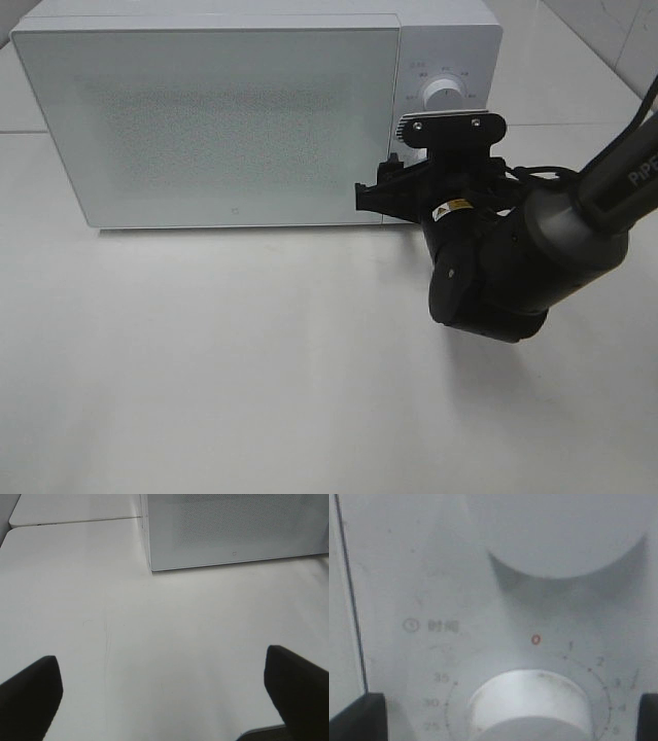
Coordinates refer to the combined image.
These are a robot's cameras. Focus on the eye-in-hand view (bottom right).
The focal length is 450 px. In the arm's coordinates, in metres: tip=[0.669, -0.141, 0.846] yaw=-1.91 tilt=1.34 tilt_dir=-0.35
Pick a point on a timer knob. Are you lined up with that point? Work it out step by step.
Timer knob: pixel (532, 723)
Going straight down, the gripper lands at: (515, 723)
Error right in the picture ≈ 0.004 m
Error up in the picture ≈ -0.004 m
Picture right, in the arm's axes = (cos(yaw), sin(yaw)) = (cos(-1.91), sin(-1.91)) = (-0.333, -0.943)
Picture up, in the arm's axes = (-sin(yaw), cos(yaw)) = (0.943, -0.333)
Move = error right × picture right + error up × picture up = 0.004 × (-0.333, -0.943) + (-0.004) × (0.943, -0.333) = (-0.005, -0.002) m
New position = tip + move = (0.669, -0.141) + (-0.005, -0.002) = (0.664, -0.143) m
Distance to move = √((-0.005)² + (-0.002)²) = 0.005 m
Lined up (within 0.02 m)? 0.005 < 0.02, so yes
